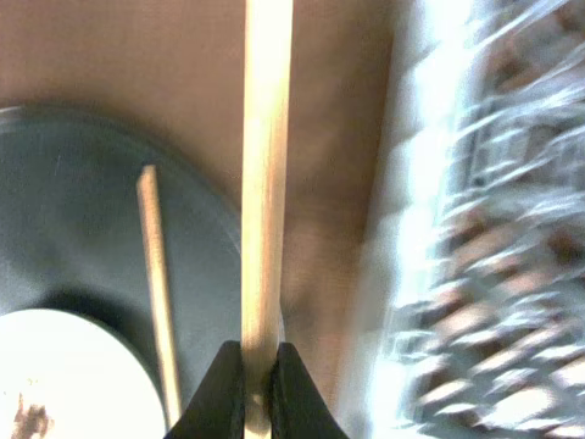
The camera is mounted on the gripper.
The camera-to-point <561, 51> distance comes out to 24.6 centimeters.
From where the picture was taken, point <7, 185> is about 29.5 centimeters away.
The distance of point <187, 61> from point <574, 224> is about 27.5 centimeters.
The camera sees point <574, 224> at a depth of 26.0 centimeters.
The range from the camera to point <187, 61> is 27.5 centimeters.
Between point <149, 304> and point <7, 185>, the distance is 14.8 centimeters.
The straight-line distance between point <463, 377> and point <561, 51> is 21.5 centimeters.
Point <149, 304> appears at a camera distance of 30.1 centimeters.
